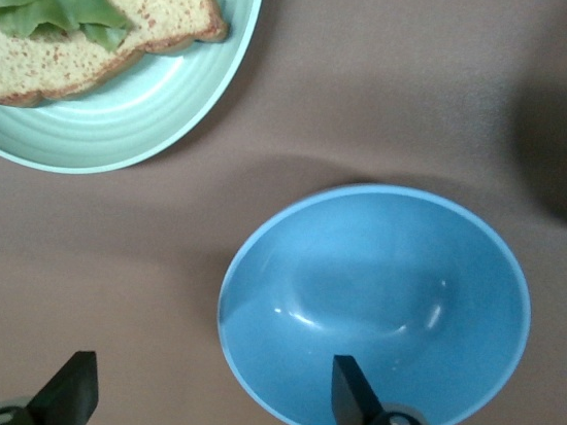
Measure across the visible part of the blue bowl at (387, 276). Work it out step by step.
True span ~ 13.2 cm
Edge pixels: (218, 324), (527, 296)
Span in the image = sqrt((527 - 218)**2 + (324 - 296)**2) = 310 px
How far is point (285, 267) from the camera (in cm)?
22.9
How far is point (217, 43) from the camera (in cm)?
19.1
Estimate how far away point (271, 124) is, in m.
0.210
